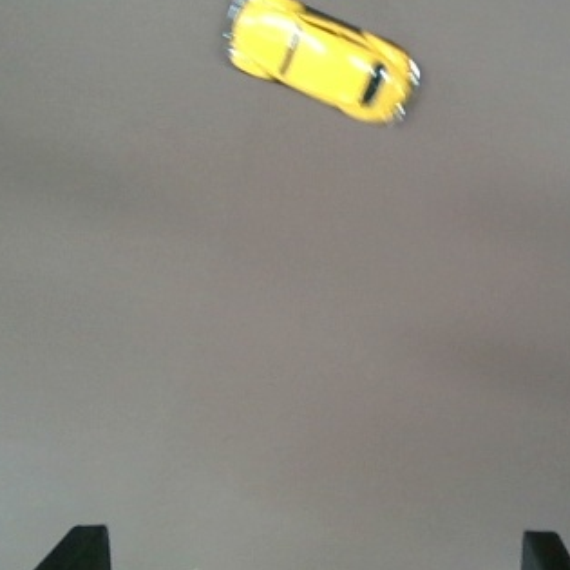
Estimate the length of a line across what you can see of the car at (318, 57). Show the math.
Real span ≈ 4.4 cm
Edges: (304, 92), (334, 21)
Span in the image = √((334 - 304)² + (92 - 21)²) = 77 px
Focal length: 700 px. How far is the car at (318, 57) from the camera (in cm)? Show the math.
Distance from the camera = focal length · real span / span in the image = 700 · 4.4 / 77 = 40.0 cm
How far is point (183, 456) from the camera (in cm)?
53.4
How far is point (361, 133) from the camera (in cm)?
43.2
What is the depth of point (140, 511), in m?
0.558
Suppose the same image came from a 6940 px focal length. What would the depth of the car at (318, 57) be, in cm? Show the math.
Distance from the camera = focal length · real span / span in the image = 6940 · 4.4 / 77 = 396.6 cm
